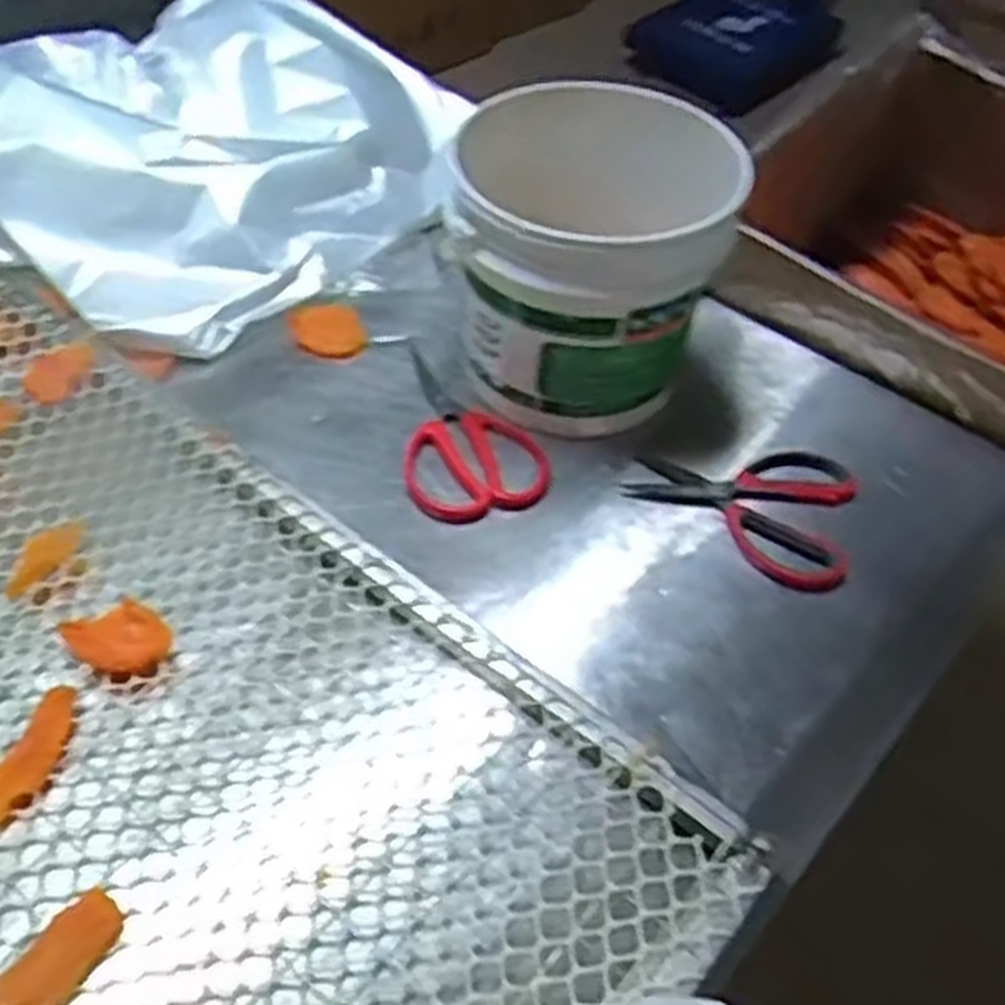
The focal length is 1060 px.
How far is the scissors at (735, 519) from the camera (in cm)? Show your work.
Opposite edges: (636, 458), (845, 579)
Physical size parallel to the image plane ~ 16.8 cm
Size in the image = sqrt((845 - 636)**2 + (579 - 458)**2) = 241 px
Distance from the camera = focal length * physical size / size in the image = 1060 * 16.8 / 241 = 73.9 cm
